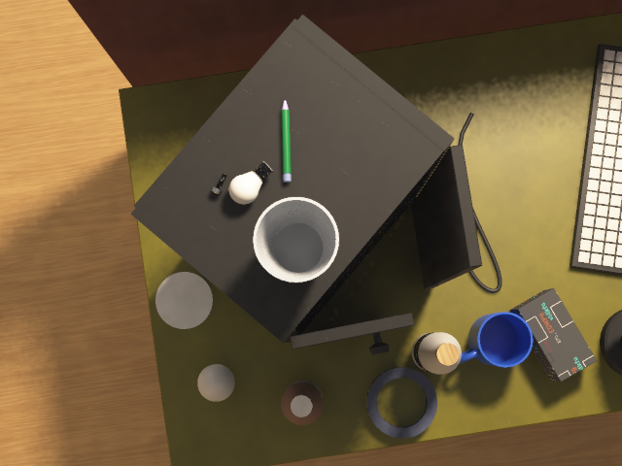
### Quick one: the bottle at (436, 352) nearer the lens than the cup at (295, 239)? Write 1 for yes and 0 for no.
0

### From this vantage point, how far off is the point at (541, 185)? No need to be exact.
Looks like 171 centimetres.

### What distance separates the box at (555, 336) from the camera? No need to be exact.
I'd estimate 162 centimetres.

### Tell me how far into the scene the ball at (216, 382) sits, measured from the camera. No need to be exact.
It's 163 centimetres away.

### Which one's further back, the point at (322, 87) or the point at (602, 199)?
The point at (602, 199), I'd say.

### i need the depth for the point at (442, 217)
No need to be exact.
Around 134 centimetres.

